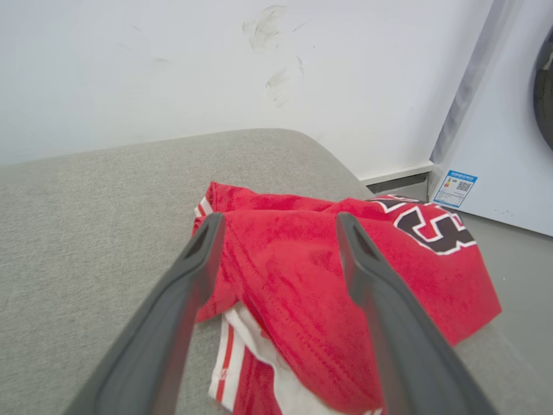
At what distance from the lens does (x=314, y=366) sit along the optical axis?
0.14 meters

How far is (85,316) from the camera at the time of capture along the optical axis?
7.15 inches

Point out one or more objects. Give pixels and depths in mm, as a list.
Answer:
- small blue label (455,188): 730 mm
- white washing machine (503,161): 642 mm
- shirt (307,287): 160 mm
- pale wall (111,70): 451 mm

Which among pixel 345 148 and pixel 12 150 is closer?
pixel 12 150

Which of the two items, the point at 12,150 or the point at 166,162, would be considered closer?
the point at 166,162

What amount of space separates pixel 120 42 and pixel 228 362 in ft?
1.61

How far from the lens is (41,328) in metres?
0.17

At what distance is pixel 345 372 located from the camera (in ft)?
0.45

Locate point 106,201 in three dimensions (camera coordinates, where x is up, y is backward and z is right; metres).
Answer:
(0.006, -0.270, -0.163)

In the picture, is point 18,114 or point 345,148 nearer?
point 18,114

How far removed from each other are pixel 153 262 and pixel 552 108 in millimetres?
742

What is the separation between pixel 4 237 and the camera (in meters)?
0.23

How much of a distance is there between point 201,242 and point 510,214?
2.902 ft

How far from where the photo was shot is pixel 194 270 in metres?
0.08

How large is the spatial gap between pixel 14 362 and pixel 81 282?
0.06 m

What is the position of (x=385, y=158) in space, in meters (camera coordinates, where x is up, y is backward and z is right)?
(0.136, -0.780, 0.304)

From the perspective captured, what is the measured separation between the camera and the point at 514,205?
69.3 centimetres

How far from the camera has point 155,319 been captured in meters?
0.07
